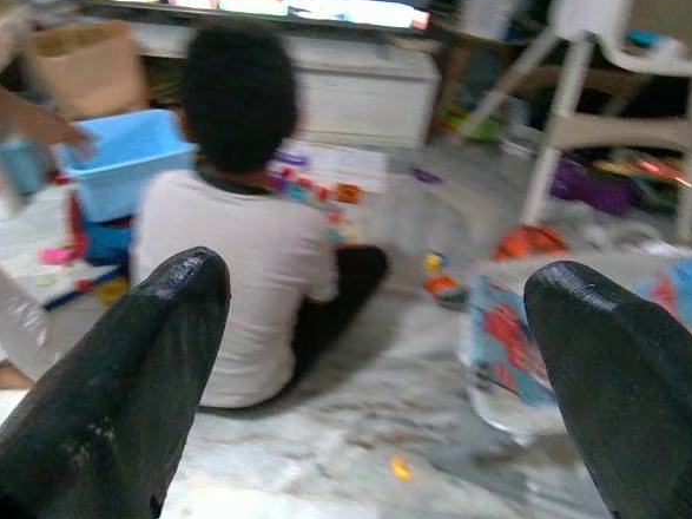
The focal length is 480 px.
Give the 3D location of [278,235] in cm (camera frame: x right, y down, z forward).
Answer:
(-9.5, -3.4, 66.8)

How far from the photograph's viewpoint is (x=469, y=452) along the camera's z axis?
0.893 meters

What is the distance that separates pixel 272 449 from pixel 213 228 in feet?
1.458

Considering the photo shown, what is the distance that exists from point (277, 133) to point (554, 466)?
0.790 metres

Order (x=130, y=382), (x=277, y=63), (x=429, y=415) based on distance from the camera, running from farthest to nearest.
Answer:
(x=429, y=415), (x=277, y=63), (x=130, y=382)

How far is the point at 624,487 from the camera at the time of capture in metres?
0.077

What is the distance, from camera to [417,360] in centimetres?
103.4

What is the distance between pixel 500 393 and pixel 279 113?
0.563 m

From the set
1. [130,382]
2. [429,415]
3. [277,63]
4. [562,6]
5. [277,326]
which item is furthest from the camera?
[562,6]

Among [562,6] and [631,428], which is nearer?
[631,428]

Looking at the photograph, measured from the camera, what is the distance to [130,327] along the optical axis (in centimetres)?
6.7

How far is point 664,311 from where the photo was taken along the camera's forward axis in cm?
7.6

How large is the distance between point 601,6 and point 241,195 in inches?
39.08

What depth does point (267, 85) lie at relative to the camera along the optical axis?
57.2 centimetres

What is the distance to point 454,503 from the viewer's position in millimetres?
840

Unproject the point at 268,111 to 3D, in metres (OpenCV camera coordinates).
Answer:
(-0.096, -0.183, 0.584)

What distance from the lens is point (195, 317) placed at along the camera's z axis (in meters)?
0.083

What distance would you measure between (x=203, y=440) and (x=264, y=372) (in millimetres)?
197

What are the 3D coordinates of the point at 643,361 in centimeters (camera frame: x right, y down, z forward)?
(4.3, 1.5, 6.9)

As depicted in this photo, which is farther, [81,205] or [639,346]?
[81,205]

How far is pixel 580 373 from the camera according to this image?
0.086m

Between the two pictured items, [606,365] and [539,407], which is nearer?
[606,365]

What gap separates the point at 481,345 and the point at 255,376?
399mm
